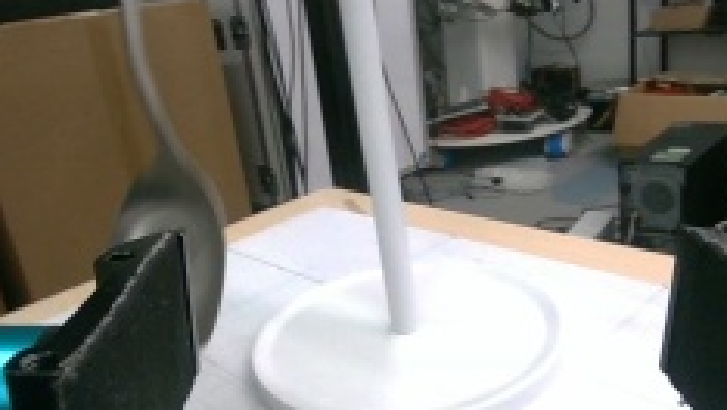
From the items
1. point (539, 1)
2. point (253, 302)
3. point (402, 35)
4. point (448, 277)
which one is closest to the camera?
point (448, 277)

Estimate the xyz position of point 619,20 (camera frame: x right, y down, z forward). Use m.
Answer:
(1.264, -0.908, 3.388)

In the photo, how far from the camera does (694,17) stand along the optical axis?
2.924 meters

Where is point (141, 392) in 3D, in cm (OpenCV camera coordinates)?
(-2.8, 2.4, 8.3)

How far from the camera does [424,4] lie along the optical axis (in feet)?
10.072

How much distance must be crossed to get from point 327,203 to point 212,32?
1.396 m

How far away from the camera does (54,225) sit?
67.56 inches

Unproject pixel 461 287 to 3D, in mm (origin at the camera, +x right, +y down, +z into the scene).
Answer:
(72, 61, 495)

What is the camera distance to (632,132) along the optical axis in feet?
8.691

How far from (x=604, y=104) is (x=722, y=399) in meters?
3.407

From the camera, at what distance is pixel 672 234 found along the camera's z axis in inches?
64.46

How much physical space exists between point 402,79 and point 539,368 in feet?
7.108

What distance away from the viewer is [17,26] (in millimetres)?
1651

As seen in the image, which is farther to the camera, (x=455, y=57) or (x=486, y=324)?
(x=455, y=57)

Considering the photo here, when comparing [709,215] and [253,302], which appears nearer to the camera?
[253,302]

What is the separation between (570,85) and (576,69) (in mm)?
162

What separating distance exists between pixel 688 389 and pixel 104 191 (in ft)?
6.128

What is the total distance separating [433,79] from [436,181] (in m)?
0.551

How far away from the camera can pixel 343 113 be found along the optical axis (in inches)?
60.64

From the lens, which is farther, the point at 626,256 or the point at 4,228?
the point at 4,228

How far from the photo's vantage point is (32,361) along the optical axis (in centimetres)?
6.7

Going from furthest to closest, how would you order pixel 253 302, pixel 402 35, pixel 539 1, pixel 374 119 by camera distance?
1. pixel 539 1
2. pixel 402 35
3. pixel 253 302
4. pixel 374 119

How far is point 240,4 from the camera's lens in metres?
2.228
